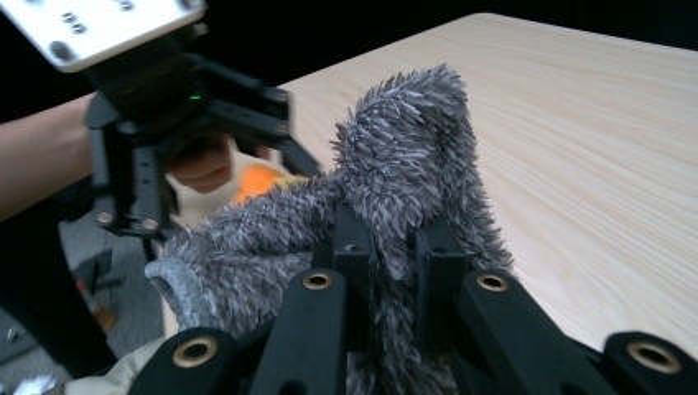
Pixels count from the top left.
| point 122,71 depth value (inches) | 6.6 |
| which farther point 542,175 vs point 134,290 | point 134,290 |
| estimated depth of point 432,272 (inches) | 2.9 |
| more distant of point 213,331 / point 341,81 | point 341,81 |
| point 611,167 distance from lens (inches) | 11.4 |
